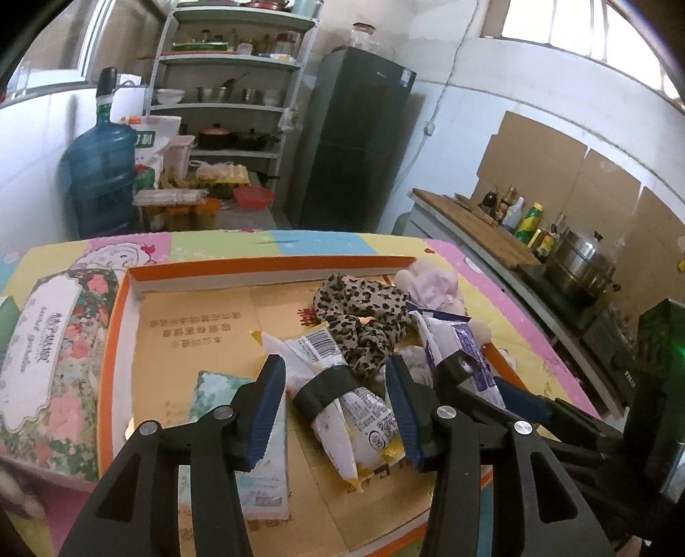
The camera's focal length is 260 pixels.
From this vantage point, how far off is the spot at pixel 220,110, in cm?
about 144.6 cm
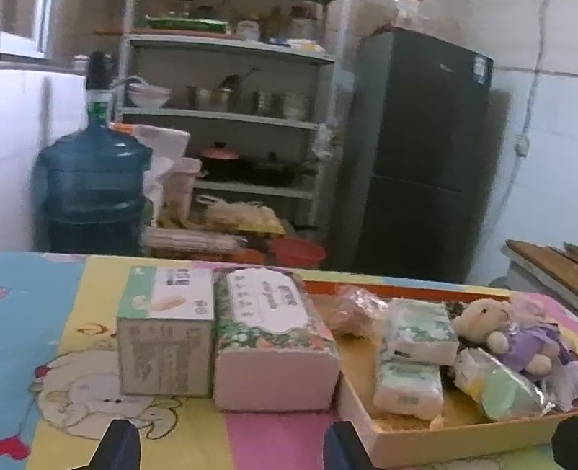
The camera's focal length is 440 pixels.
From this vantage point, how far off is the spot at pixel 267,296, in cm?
about 34.2 cm
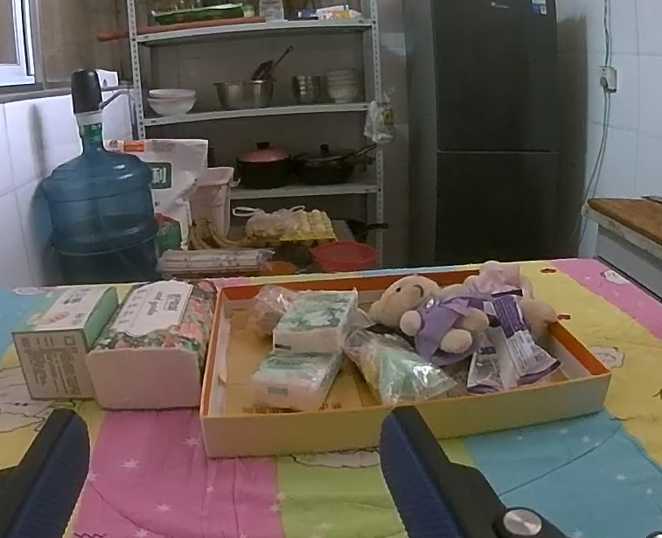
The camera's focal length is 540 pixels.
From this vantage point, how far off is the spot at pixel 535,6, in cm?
about 182.7 cm
